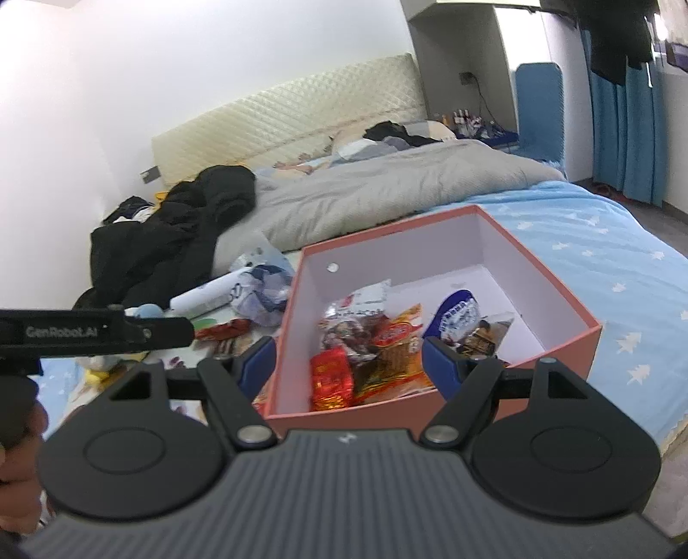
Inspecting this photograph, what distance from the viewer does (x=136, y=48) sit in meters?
1.515

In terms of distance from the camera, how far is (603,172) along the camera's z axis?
1.723 m

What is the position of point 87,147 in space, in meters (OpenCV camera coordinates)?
(-1.856, -0.840, 1.585)

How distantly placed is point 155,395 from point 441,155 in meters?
1.112

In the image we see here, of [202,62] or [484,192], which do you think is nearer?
[484,192]

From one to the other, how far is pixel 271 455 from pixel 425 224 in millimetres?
506

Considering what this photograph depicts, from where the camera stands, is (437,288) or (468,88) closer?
(437,288)

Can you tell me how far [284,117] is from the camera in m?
1.844

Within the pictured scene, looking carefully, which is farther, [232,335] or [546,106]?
[546,106]

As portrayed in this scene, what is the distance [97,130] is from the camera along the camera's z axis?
5.597ft

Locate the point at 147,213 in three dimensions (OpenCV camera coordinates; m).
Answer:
(-1.325, -0.344, 1.787)

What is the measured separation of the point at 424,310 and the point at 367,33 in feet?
6.639

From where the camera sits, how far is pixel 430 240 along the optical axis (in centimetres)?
53.6

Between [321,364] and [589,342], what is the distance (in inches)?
11.82

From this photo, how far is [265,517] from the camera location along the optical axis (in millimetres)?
35

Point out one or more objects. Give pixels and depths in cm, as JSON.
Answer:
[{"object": "pink cardboard box", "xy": [555, 284], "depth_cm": 28.9}]

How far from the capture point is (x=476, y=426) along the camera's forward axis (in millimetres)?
61

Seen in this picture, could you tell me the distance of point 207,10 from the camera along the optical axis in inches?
58.94
